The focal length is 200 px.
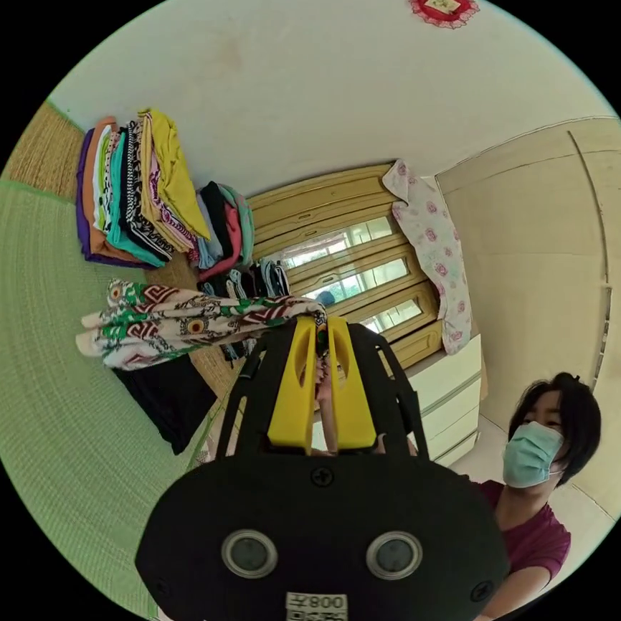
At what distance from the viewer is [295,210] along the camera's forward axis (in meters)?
1.873

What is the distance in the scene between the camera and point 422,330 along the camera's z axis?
2167mm

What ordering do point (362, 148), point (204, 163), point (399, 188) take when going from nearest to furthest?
point (204, 163), point (362, 148), point (399, 188)

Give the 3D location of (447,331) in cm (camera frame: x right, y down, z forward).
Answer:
(174.9, 24.8, 219.2)

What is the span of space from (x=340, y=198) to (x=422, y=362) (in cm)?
221.1

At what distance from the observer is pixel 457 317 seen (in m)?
2.106

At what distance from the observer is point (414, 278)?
216.0 cm

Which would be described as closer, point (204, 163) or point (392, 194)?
point (204, 163)

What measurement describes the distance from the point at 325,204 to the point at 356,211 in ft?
1.117

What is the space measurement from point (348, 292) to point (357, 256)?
39.3cm

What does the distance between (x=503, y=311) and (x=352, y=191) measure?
111.96 inches

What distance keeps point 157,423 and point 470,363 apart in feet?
11.301

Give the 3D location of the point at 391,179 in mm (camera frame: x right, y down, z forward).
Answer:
(891, -1500, 1904)

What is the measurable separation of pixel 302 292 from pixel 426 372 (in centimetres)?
184.1

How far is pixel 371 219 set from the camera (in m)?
1.999

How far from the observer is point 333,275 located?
2.051 metres

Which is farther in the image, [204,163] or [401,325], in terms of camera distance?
[401,325]

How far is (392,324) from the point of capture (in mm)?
2209

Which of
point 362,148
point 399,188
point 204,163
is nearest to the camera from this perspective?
point 204,163

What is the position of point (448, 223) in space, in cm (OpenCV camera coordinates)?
(169.6, -112.2, 202.6)

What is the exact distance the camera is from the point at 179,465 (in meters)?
0.449

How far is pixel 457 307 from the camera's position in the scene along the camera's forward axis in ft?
6.772
